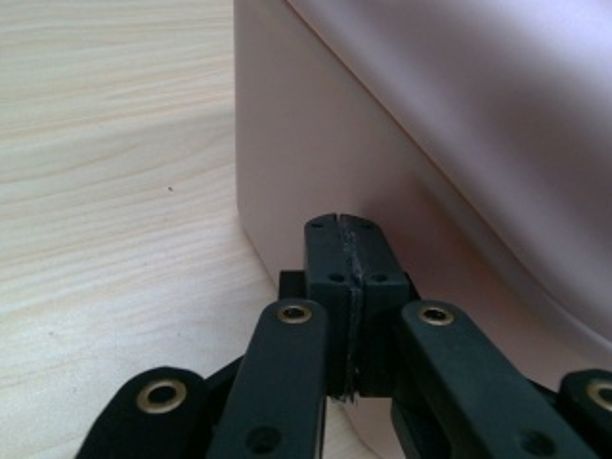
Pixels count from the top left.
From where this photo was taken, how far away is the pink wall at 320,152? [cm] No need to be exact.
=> Approx. 12 centimeters
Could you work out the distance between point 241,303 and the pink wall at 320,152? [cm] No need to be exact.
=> Approx. 10 centimeters
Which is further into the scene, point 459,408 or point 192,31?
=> Point 192,31
